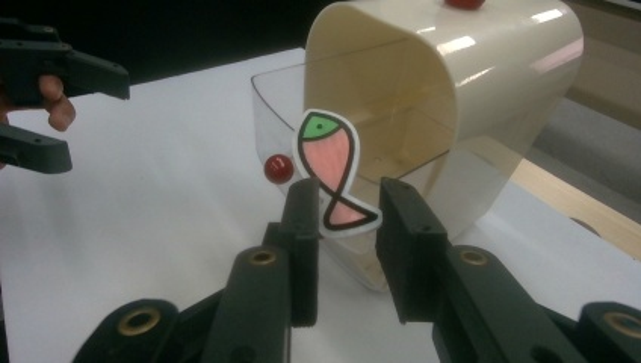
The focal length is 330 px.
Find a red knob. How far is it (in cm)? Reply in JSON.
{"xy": [278, 168], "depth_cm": 18.2}
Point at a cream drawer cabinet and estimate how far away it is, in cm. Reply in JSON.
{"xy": [484, 83], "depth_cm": 16.1}
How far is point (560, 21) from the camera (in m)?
0.209
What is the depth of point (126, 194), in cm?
34.3
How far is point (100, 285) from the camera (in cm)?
27.1
